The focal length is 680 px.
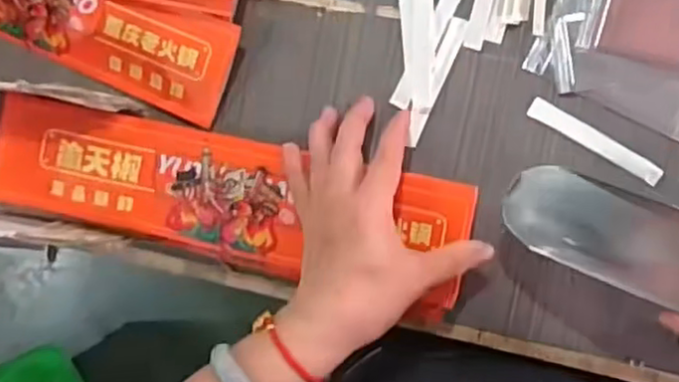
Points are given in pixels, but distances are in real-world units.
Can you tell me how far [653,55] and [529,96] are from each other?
81 millimetres

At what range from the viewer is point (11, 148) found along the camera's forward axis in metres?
0.512

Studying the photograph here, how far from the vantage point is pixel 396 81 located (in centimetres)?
45.9

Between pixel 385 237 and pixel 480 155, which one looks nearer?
pixel 385 237

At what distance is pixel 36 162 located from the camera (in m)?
0.508

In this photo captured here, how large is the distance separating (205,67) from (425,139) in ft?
0.531

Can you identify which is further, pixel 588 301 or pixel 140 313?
pixel 140 313

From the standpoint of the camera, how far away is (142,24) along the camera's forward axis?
0.489 metres

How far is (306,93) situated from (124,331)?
0.923 metres

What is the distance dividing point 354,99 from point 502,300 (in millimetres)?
168

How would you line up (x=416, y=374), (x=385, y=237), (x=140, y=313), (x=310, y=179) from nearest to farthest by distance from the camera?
(x=385, y=237) → (x=310, y=179) → (x=416, y=374) → (x=140, y=313)

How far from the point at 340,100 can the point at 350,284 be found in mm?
139

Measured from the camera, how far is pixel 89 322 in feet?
4.084

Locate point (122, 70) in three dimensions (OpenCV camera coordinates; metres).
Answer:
(-0.155, -0.087, 0.504)

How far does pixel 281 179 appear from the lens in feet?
1.514

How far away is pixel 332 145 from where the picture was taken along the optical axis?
442mm

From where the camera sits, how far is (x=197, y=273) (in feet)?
1.666

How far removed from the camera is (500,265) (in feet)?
1.471

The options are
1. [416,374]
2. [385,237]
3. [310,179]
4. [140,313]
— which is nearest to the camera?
[385,237]

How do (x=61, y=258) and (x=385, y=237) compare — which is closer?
(x=385, y=237)

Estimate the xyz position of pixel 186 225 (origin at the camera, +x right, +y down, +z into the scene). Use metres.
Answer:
(-0.105, 0.023, 0.484)

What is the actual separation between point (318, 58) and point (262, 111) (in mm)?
55

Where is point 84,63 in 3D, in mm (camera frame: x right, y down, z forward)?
(-184, -94, 513)
